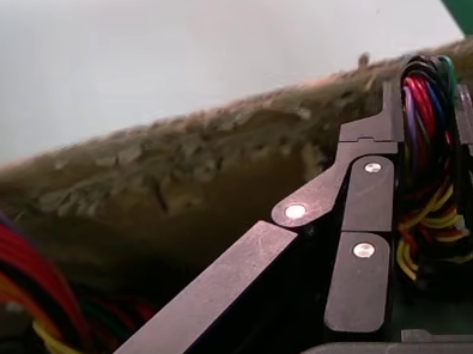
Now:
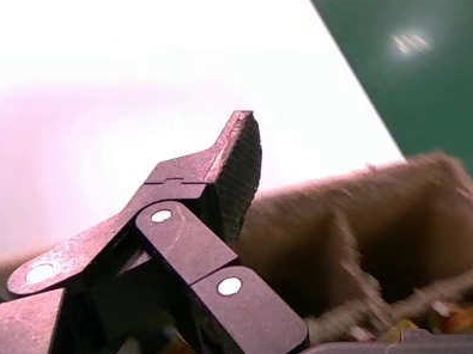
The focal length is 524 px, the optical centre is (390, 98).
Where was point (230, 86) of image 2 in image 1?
out of view
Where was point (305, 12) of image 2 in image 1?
out of view
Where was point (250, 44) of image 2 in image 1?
out of view
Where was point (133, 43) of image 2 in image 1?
out of view
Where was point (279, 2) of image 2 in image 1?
out of view
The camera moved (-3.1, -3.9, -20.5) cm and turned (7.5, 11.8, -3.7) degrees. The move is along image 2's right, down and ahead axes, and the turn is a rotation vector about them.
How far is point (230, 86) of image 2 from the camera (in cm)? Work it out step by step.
In image 1: out of view, so can't triangulate
Depth by eye ≈ 75.5 cm
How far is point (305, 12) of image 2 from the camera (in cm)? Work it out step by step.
In image 1: out of view, so can't triangulate
Depth by eye ≈ 90.8 cm
